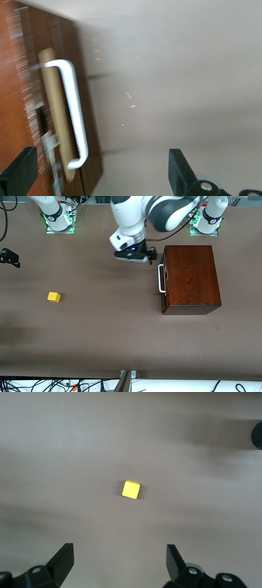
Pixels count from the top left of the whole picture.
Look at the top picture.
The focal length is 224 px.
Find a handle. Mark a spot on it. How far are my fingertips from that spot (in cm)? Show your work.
Where the fingertips would meet: at (103, 153), depth ≈ 16.4 cm
Handle: at (73, 107), depth ≈ 32.9 cm
Ahead = object depth − fingertip depth = 32.9 − 16.4 = 16.5 cm
Right of the fingertips ≈ -5.6 cm
Down from the fingertips ≈ -0.5 cm
Straight-line distance = √(ahead² + right² + down²) = √(16.5² + (-5.6)² + (-0.5)²) = 17.4 cm
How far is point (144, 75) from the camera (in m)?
0.467
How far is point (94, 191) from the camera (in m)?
0.504
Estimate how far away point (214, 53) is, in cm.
43.5
